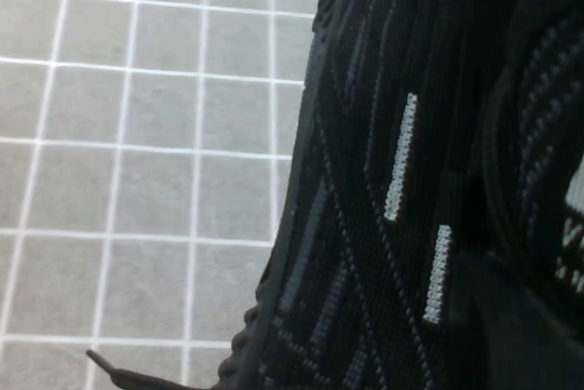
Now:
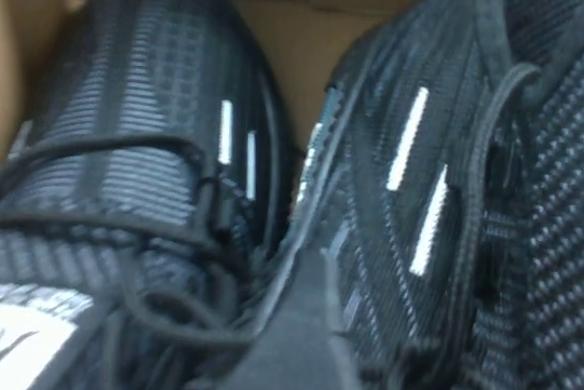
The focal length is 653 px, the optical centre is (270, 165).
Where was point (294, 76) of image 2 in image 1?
out of view
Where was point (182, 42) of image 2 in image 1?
out of view
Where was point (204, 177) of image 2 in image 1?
out of view
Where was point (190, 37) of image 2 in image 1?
out of view
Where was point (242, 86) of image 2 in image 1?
out of view
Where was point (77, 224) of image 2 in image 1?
out of view
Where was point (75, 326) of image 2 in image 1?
out of view
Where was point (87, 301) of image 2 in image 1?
out of view
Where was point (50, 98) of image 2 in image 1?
out of view
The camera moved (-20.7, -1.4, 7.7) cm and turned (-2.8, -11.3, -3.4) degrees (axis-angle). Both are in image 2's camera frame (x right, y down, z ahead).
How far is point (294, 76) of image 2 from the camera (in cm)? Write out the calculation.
Match in image 1: out of view, so can't triangulate
Estimated depth ≈ 27.2 cm
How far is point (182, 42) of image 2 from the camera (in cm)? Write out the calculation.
Match in image 1: out of view, so can't triangulate
Estimated depth ≈ 21.7 cm
